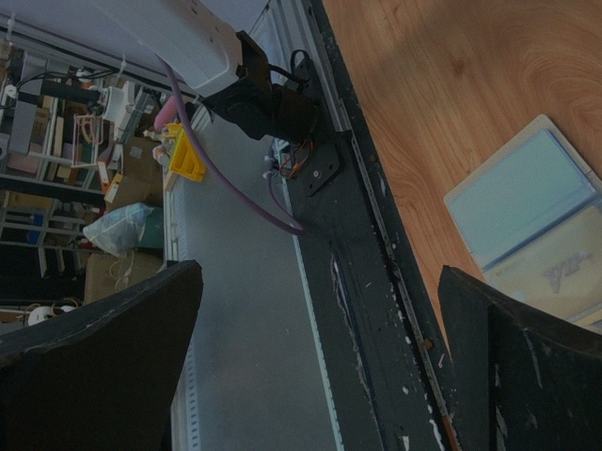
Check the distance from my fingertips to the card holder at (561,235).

The gap is 199mm.

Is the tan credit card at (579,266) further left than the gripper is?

No.

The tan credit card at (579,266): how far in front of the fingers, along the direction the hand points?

63mm along the approach axis.

